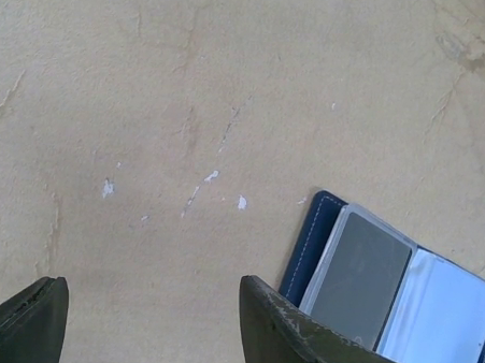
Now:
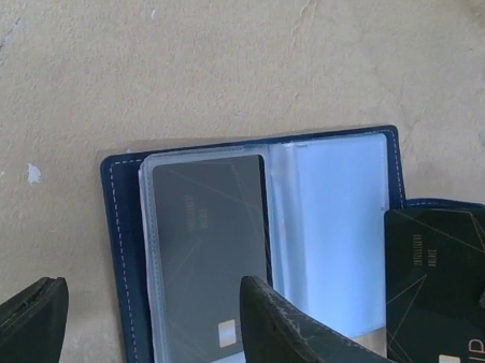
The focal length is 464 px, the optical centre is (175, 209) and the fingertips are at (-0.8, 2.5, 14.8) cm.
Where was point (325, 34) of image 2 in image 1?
[447, 137]
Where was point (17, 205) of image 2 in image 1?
[228, 223]
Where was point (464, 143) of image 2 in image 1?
out of view
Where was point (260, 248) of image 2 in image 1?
[384, 311]
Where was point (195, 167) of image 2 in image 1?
[372, 227]
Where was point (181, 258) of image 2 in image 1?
[333, 282]
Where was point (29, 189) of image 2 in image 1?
[237, 213]
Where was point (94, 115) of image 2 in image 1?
[286, 169]
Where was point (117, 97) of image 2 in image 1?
[303, 159]
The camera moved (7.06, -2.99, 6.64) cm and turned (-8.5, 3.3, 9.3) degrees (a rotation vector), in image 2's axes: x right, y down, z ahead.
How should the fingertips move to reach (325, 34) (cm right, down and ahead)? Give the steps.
In image 1: (447, 137)
Lens distortion: small
With the camera's turn undone = (447, 137) rotated by (8.5, -3.3, -9.3) degrees = (402, 26)
Disparity in x = 402 - 325 = 77 px
Pixels from centre = 402 - 175 = 227 px
Depth = (focal length × move right - pixels from centre × move ahead) / disparity = (464 × 7.06 - 227 × 6.64) / 77 = (3275.84 - 1507.28) / 77 = 1768.56 / 77 = 23.0 cm
Right of the camera = (x - centre x) × depth / focal length = (325 - 175) × 23.0 / 464 = 7.4 cm
Down from the camera = (y - centre y) × depth / focal length = (34 - 209) × 23.0 / 464 = -8.7 cm
Offset = (right, down, depth) - fingertips = (7.4, -8.7, 23.0) - (-0.8, 2.5, 14.8) = (8.2, -11.2, 8.2) cm
If I closed now, would that point be between the fingertips? no
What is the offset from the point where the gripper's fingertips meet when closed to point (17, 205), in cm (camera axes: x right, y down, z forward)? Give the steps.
In image 1: (228, 223)
Lens distortion: small
With the camera's turn undone = (228, 223) rotated by (8.5, -3.3, -9.3) degrees = (197, 148)
Disparity in x = 197 - 17 = 180 px
Pixels from centre = 197 - 175 = 22 px
Depth = (focal length × move right - pixels from centre × move ahead) / disparity = (464 × 7.06 - 22 × 6.64) / 180 = (3275.84 - 146.08) / 180 = 3129.76 / 180 = 17.4 cm
Right of the camera = (x - centre x) × depth / focal length = (17 - 175) × 17.4 / 464 = -5.9 cm
Down from the camera = (y - centre y) × depth / focal length = (205 - 209) × 17.4 / 464 = -0.1 cm
Offset = (right, down, depth) - fingertips = (-5.9, -0.1, 17.4) - (-0.8, 2.5, 14.8) = (-5.1, -2.6, 2.6) cm
If I closed now, would that point be between the fingertips? no
